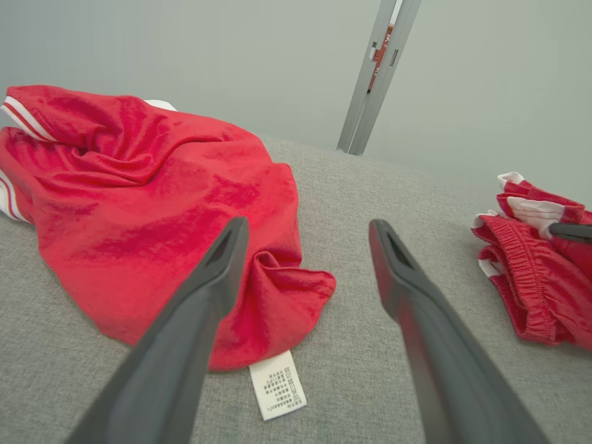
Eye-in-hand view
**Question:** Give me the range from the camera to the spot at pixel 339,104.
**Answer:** Around 73.7 centimeters

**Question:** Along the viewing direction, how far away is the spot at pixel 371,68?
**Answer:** Around 68.7 centimeters

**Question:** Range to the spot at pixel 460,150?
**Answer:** Around 79.8 centimeters

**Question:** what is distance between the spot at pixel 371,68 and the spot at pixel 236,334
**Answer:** Around 69.6 centimeters

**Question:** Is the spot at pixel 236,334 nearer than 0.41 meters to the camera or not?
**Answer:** Yes

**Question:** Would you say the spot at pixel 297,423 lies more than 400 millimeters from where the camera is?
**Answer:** No

